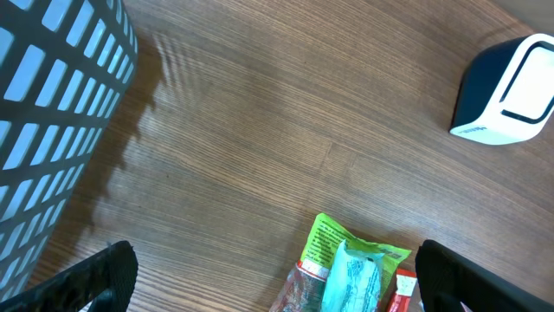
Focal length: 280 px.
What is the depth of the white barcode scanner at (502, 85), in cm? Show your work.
True size ≈ 12.5 cm
Opposite edges: (502, 43), (502, 144)
Size in pixels = 144 - 43 = 101 px
Depth = focal length · true size / size in pixels = 280 · 12.5 / 101 = 34.7 cm
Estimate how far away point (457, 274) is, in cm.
7.4
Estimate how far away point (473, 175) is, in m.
0.400
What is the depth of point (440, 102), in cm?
38.5
